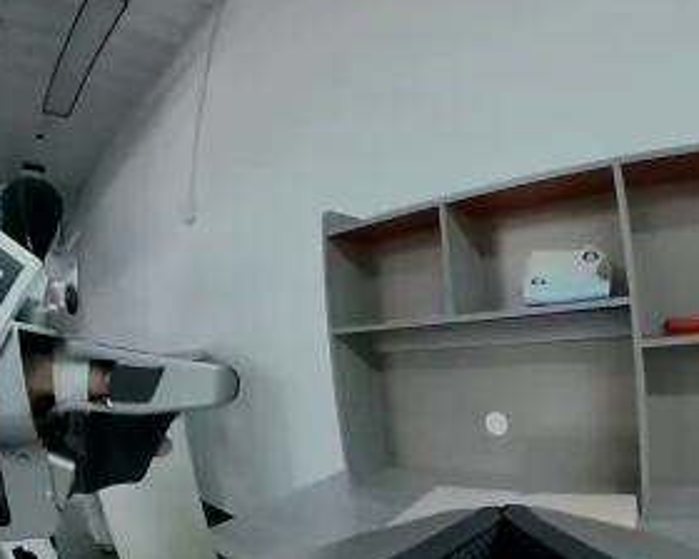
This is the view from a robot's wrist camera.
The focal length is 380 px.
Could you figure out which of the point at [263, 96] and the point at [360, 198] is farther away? The point at [263, 96]
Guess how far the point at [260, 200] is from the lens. 134 centimetres
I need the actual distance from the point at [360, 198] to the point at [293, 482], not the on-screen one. 88 centimetres
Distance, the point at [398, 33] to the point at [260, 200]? 67 centimetres
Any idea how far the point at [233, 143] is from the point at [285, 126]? 35 centimetres
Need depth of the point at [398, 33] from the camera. 98 centimetres
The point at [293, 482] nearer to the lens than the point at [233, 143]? Yes
